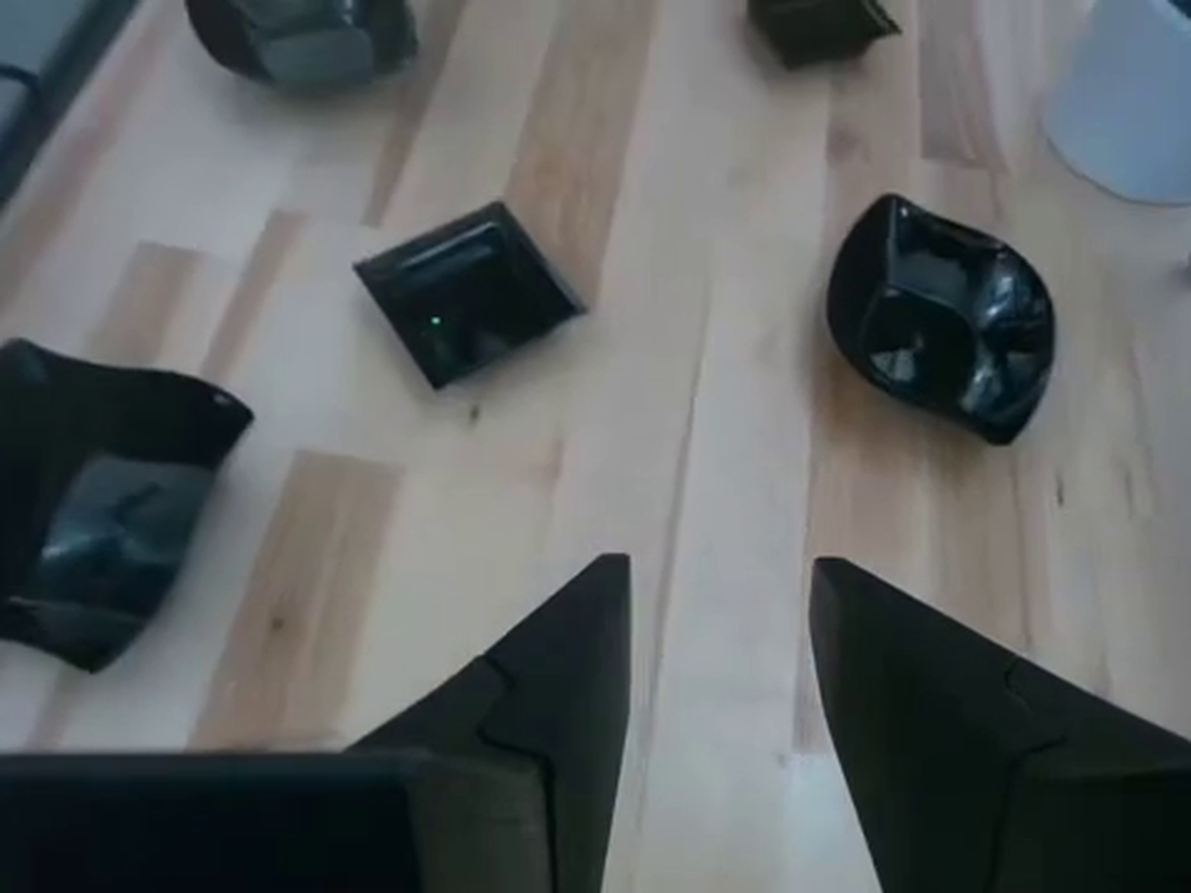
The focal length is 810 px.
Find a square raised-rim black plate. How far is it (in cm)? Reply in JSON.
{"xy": [472, 293], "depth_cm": 30.0}
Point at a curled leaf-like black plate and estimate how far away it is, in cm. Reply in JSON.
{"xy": [18, 546], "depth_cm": 24.1}
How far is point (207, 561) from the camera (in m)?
0.26
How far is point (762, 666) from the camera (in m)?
0.26
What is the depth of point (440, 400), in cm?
28.9
